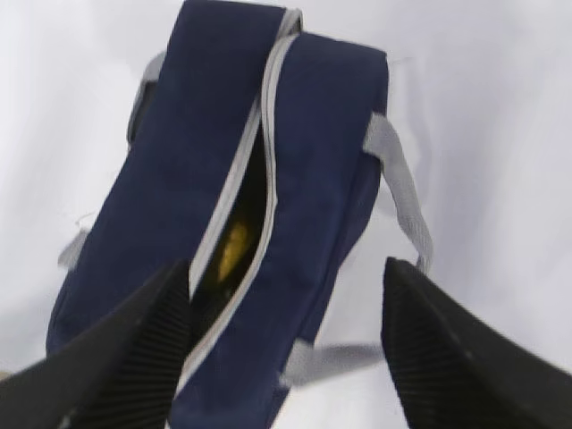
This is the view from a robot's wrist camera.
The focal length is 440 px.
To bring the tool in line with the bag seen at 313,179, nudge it right.
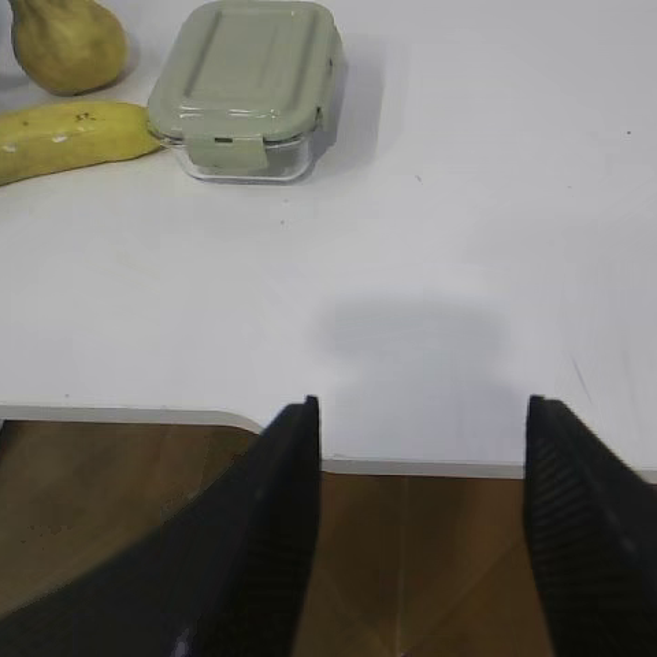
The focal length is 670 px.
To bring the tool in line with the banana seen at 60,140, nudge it left.
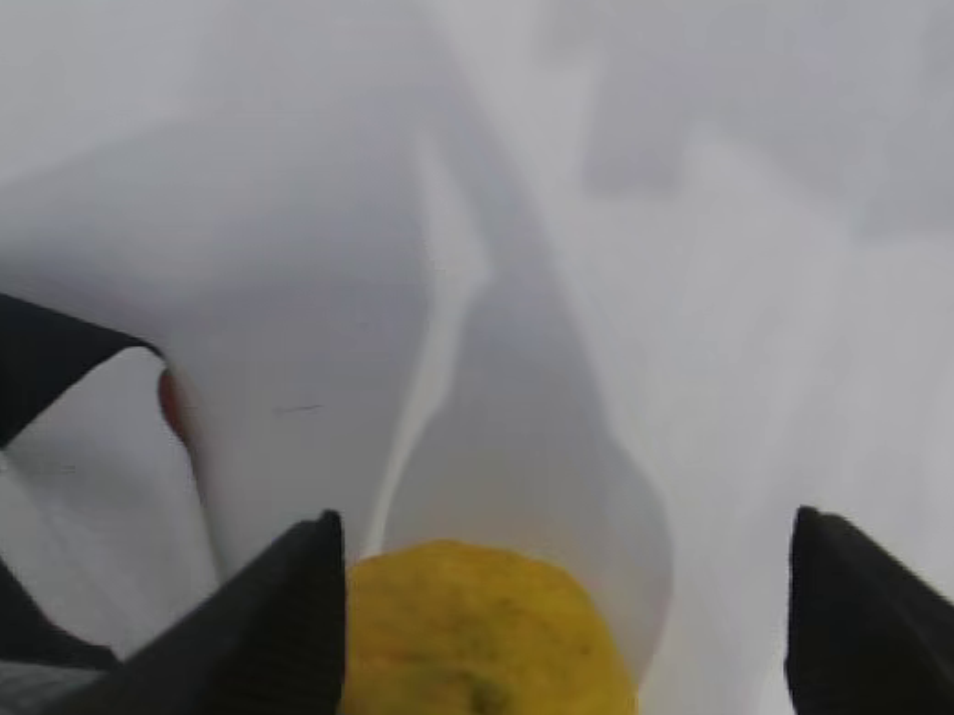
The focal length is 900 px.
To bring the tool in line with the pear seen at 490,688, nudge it left.
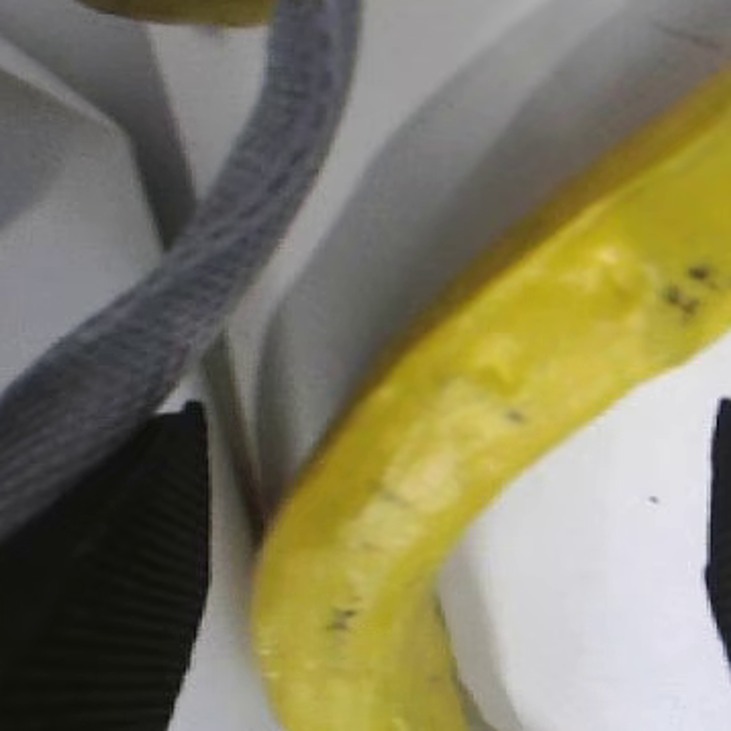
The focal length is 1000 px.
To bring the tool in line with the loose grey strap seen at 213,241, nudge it left.
